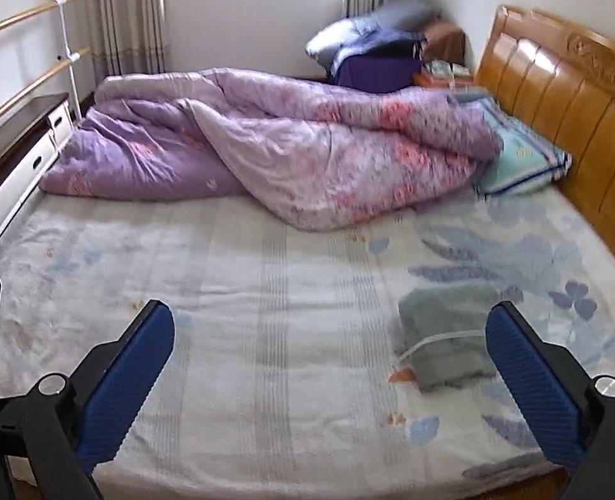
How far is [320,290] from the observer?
95.8 centimetres

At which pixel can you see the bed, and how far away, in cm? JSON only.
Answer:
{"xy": [263, 290], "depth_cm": 95.6}

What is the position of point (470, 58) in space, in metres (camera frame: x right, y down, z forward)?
(1.053, -1.208, 2.144)

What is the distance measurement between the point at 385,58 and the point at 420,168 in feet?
4.753

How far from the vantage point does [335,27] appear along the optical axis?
269.7cm

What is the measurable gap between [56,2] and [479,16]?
2.874 meters

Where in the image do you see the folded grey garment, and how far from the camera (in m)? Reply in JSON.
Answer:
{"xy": [445, 341], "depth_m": 0.763}

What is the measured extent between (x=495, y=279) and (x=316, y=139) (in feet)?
2.297

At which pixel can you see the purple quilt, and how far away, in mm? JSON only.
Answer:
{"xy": [301, 157], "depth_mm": 1184}

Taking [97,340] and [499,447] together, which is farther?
[97,340]

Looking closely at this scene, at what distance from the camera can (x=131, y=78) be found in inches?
61.03

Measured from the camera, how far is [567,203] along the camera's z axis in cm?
116.3

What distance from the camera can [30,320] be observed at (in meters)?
0.812

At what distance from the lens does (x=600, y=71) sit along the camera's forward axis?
95.9cm

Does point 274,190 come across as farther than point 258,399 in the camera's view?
Yes

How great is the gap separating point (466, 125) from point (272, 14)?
2559 millimetres

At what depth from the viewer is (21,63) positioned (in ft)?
6.537

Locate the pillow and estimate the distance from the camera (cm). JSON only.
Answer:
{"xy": [524, 157], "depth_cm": 123.3}

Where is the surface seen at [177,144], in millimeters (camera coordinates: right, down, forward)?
(-470, -364, 1309)

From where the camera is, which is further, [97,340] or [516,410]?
[97,340]

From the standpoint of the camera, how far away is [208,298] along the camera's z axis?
0.928m
